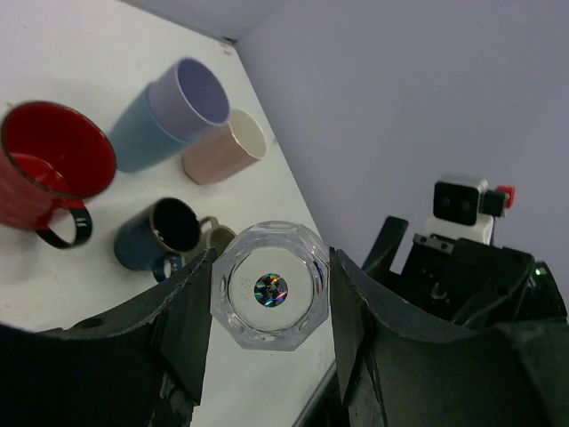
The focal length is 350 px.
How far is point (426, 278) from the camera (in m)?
0.31
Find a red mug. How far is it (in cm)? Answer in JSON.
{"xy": [58, 164], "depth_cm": 33.2}
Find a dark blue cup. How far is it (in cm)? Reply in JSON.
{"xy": [153, 240], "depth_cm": 33.6}
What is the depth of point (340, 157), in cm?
80.5
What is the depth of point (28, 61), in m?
0.38
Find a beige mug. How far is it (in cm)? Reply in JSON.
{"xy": [232, 147], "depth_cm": 45.8}
